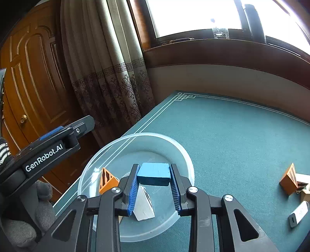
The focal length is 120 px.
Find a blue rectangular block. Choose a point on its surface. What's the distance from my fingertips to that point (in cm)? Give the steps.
Where the fingertips would meet: pixel (156, 169), depth ≈ 12.9 cm
Blue rectangular block: pixel (154, 174), depth ≈ 10.4 cm
Forward = object depth − fingertip depth = 10.4 − 12.9 = -2.5 cm
Right of the fingertips ≈ -0.2 cm
Down from the fingertips ≈ -0.2 cm
Total distance = √(forward² + right² + down²) = √((-2.5)² + (-0.2)² + (-0.2)²) = 2.5 cm
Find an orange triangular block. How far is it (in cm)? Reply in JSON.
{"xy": [107, 180], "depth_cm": 19.4}
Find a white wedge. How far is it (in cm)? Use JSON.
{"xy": [144, 203], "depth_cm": 15.8}
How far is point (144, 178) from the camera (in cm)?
10.2
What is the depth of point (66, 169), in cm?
91.3
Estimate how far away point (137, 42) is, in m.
0.493
